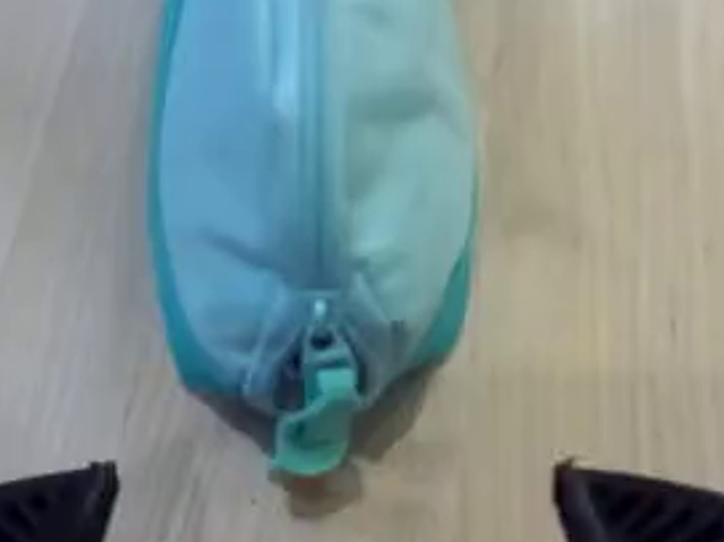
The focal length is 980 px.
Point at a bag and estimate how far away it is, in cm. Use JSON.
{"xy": [311, 166], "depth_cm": 20.4}
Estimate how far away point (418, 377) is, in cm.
27.1
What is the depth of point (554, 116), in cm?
30.8
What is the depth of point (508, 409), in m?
0.267
